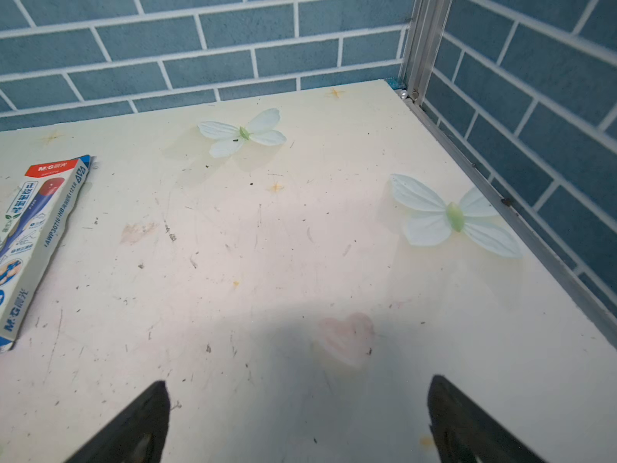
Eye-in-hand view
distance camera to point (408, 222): 23.1cm
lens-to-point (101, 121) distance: 34.9cm
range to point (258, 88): 38.7cm
